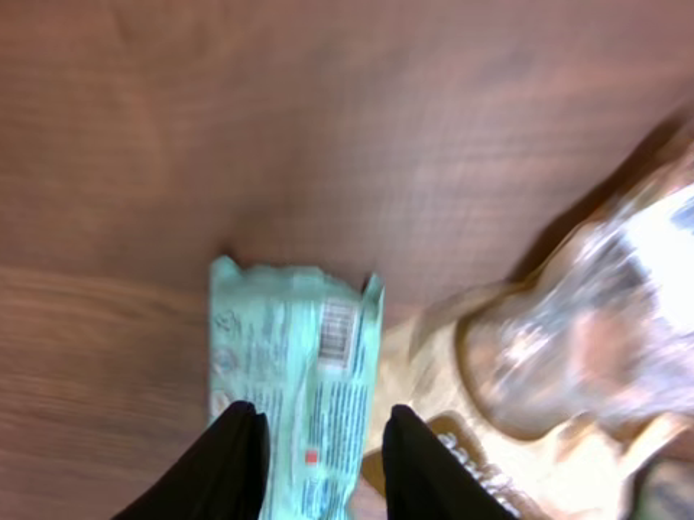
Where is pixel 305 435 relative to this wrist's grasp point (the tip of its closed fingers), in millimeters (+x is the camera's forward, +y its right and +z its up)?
(111, -11, -44)

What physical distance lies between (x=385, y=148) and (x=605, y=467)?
170mm

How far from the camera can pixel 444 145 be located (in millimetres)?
216

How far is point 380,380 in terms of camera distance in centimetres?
21.3

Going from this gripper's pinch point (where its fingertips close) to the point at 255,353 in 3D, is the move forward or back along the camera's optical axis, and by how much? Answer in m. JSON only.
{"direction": "forward", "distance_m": 0.107}

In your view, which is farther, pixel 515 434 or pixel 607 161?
pixel 607 161

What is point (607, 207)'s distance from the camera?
19.9 cm

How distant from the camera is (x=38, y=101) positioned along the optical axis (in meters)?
0.209

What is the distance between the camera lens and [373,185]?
0.218 meters

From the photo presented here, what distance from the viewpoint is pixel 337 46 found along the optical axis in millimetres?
210

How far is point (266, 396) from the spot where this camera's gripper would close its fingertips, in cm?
11.6

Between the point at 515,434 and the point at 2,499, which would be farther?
the point at 2,499

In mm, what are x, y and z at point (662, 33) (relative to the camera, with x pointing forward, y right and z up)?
(212, 138, 99)

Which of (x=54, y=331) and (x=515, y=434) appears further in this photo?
(x=54, y=331)

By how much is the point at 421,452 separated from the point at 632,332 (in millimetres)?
158

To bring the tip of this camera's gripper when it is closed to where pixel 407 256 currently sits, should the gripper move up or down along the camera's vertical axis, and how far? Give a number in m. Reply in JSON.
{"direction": "up", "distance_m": 0.036}

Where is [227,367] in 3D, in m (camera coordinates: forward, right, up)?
(0.201, -0.052, -0.047)

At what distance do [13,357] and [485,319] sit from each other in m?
0.227

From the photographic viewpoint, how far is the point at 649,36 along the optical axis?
0.213 meters

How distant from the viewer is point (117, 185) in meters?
0.214

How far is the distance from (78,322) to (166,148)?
0.096m

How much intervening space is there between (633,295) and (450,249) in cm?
7.4

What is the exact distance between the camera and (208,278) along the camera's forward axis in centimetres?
22.1

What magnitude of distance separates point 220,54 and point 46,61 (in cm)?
8.1

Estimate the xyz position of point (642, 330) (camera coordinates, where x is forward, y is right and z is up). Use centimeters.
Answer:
(19.2, 11.7, -2.8)
